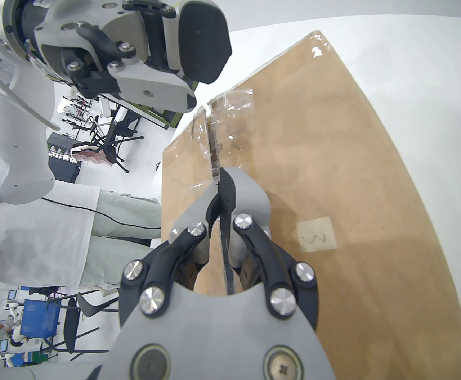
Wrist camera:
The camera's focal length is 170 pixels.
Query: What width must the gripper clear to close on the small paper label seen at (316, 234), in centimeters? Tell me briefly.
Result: The real-world width of the small paper label seen at (316, 234) is close to 2cm.
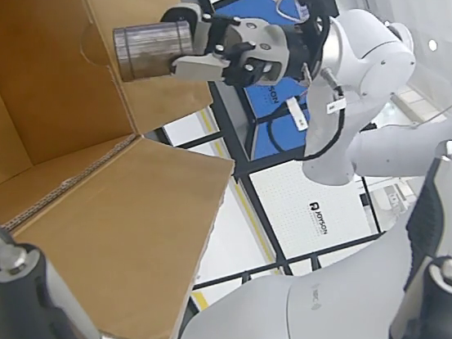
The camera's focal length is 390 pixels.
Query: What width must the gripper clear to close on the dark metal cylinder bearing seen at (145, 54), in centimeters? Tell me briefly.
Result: The real-world width of the dark metal cylinder bearing seen at (145, 54) is close to 5cm.
